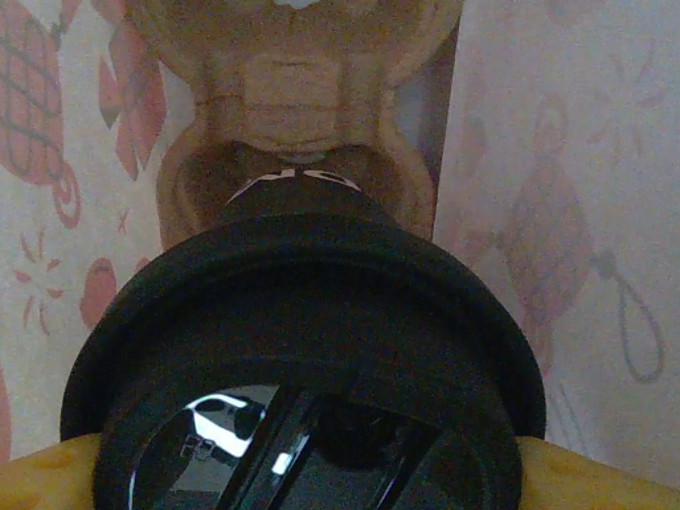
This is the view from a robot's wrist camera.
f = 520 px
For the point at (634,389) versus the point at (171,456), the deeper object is the point at (634,389).
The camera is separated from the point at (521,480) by 8.0 cm.
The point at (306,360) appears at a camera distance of 6.3 cm.
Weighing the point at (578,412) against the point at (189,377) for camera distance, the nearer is the point at (189,377).
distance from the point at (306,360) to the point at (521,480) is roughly 4.2 cm
